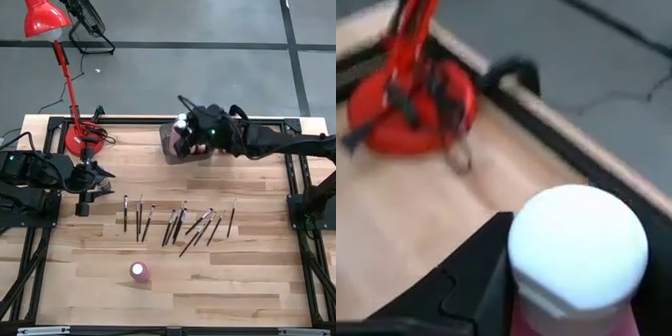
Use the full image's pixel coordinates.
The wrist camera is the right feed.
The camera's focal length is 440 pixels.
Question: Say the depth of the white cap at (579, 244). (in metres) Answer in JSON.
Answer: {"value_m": 0.083}

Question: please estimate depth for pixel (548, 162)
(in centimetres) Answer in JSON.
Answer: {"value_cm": 46.4}

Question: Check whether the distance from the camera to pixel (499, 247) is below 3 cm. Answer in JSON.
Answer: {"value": false}

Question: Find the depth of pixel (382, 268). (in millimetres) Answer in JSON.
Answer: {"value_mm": 400}

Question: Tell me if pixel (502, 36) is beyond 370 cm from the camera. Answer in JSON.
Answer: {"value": false}

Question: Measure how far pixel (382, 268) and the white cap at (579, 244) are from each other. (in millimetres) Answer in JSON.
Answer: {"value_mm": 347}

